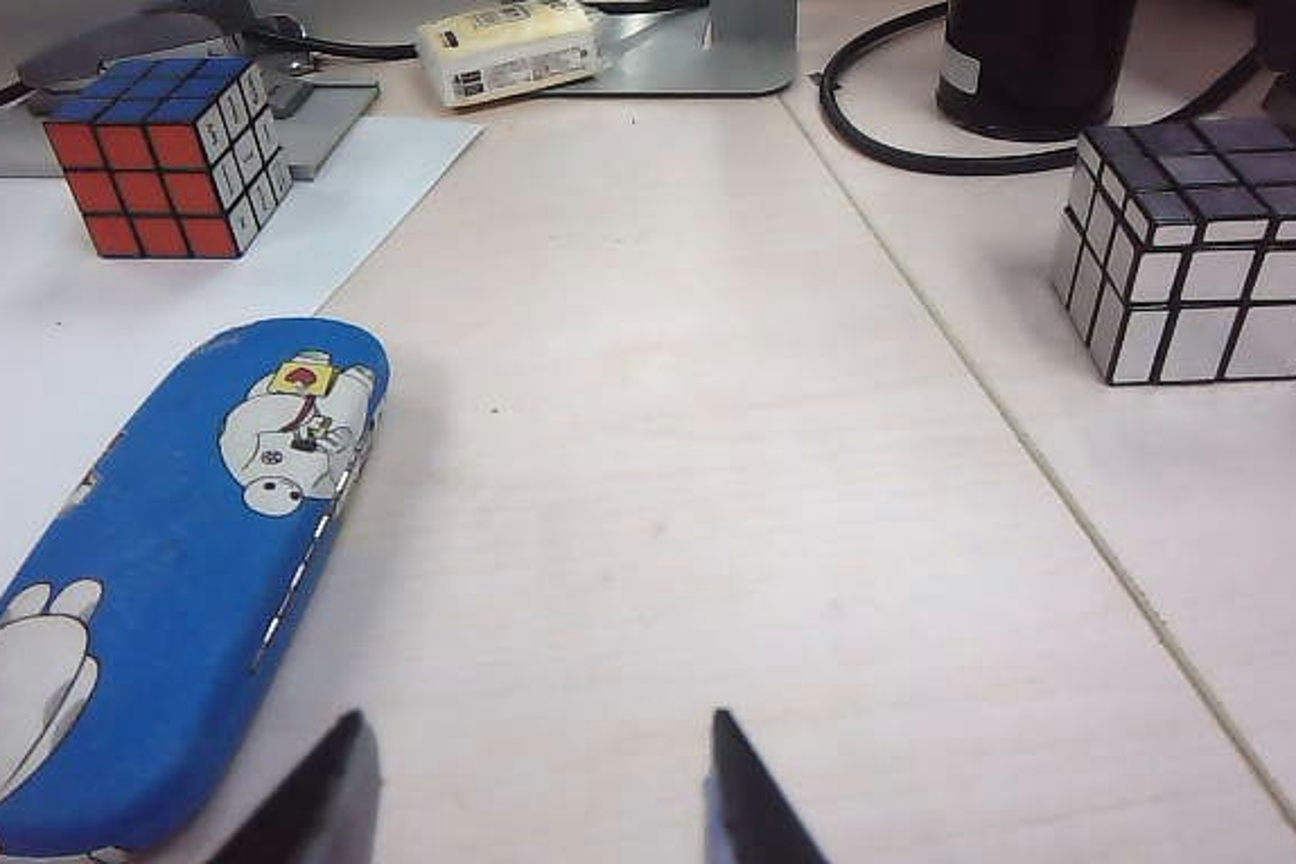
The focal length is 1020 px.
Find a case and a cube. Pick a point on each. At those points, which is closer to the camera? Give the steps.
Case: pixel (86, 727), depth ≈ 20.0 cm
Cube: pixel (172, 154), depth ≈ 37.3 cm
Comparison: 20.0 < 37.3
Closer to the camera: case
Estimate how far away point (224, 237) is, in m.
0.394
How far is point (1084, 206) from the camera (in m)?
0.322
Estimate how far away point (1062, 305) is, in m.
0.344
